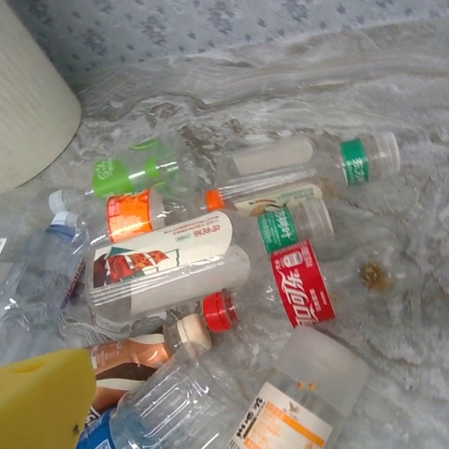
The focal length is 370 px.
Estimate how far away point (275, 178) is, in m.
0.319
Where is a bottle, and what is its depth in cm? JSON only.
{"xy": [301, 407], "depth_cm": 21.0}
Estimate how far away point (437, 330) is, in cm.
26.6
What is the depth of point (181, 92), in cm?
52.1
